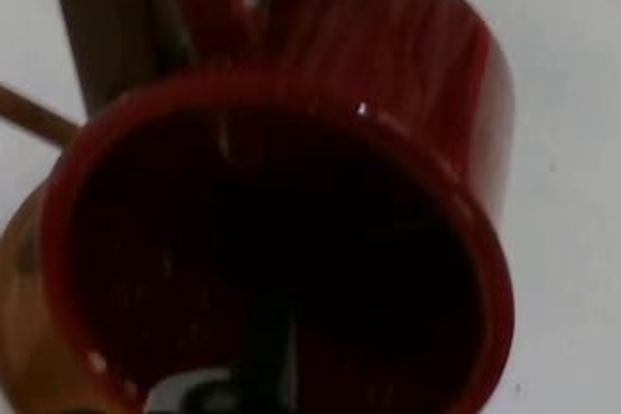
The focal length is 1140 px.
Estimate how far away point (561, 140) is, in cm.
52.9
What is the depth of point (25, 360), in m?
0.455
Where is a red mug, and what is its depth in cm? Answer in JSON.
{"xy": [319, 163], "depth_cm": 29.4}
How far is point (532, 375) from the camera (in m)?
0.476
